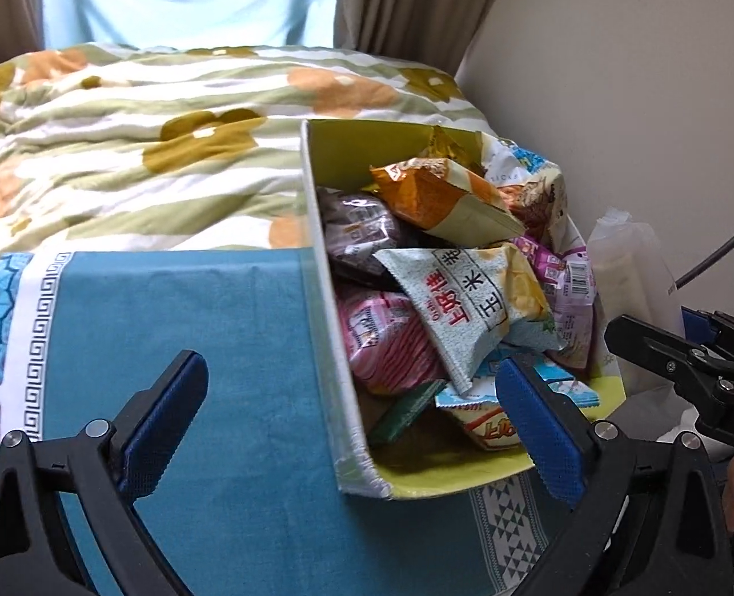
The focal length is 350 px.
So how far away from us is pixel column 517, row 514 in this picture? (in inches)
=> about 10.7 inches
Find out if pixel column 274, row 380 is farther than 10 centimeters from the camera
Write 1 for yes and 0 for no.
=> 1
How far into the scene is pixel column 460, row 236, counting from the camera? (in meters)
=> about 0.241 meters
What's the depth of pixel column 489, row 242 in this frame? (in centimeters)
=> about 24.5 centimeters
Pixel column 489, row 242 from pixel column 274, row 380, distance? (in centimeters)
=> about 20.8 centimeters
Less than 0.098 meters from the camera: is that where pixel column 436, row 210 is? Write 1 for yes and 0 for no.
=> 0
